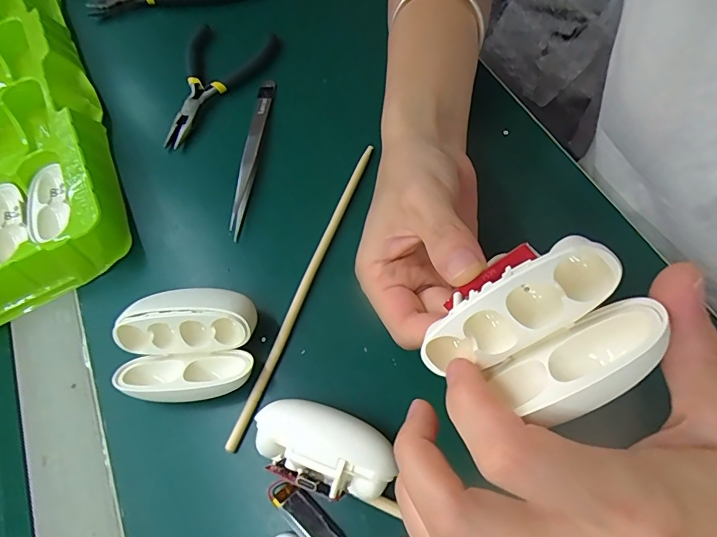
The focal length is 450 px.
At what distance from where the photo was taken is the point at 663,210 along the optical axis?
24.6 centimetres

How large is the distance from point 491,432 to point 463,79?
0.707ft

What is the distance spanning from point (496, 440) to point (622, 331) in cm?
5.0

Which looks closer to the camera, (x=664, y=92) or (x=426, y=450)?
(x=426, y=450)

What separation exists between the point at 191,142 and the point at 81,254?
0.340ft

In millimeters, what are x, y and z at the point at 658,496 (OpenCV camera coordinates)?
(76, 58, 113)

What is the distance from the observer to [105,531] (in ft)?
0.687

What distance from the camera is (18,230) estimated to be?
0.268 meters

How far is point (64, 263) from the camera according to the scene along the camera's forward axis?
25.4cm

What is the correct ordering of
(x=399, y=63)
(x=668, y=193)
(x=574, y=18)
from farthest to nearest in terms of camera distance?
(x=574, y=18)
(x=399, y=63)
(x=668, y=193)

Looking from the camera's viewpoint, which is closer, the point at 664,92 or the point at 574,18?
the point at 664,92

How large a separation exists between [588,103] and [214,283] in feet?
3.166

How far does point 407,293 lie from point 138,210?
19.1 centimetres

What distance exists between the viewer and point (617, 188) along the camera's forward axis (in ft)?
0.890

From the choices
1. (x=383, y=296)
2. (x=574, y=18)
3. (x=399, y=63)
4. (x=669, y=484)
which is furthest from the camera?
(x=574, y=18)

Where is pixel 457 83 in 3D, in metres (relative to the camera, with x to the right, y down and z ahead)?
(0.057, -0.107, 0.258)

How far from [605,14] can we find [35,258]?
1.070m

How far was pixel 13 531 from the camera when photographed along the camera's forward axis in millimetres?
220

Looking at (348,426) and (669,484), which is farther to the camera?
(348,426)

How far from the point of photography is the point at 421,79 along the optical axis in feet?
0.821

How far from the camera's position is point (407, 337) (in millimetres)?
180

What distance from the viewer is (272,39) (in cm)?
33.5

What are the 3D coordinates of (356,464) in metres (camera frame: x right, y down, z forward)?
(-0.001, 0.082, 0.187)
